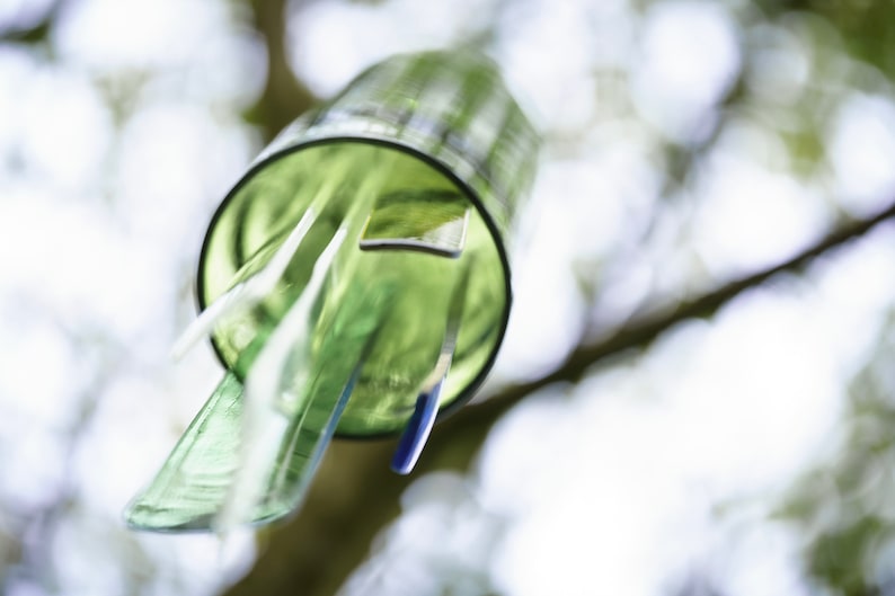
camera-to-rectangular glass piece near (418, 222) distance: 30.6 centimeters.
